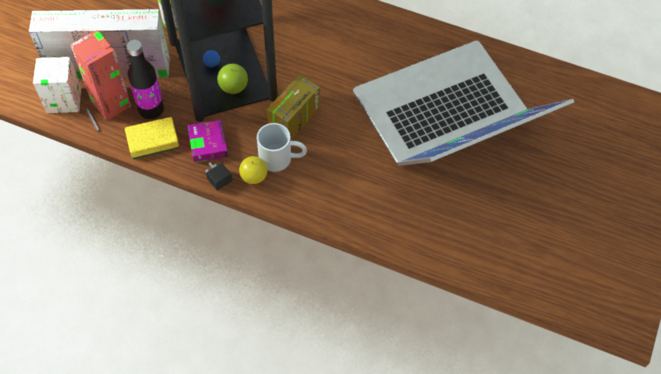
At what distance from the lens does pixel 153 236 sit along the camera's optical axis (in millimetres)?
2633

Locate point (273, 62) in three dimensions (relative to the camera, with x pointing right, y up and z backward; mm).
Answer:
(-126, 274, -1995)

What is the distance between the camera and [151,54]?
207.1 centimetres

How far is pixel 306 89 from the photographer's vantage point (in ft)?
6.675

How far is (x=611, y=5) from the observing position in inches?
122.19

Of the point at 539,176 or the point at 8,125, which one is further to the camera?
the point at 8,125

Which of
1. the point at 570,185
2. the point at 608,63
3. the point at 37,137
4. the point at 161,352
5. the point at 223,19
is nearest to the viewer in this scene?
the point at 223,19

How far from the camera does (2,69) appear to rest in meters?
2.152

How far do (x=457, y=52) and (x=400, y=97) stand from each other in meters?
0.195

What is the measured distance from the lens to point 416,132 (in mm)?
2068

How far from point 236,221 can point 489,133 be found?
3.367ft

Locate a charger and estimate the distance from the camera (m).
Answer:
(218,175), 1.978 m

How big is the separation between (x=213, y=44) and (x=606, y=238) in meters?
1.018

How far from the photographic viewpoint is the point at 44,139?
9.168 ft

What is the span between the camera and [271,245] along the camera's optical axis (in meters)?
2.624

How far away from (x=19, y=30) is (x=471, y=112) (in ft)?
3.651

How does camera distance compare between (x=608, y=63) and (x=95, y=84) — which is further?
(x=608, y=63)

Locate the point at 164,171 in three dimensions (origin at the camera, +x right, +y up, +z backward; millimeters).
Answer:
(-371, 36, -2019)
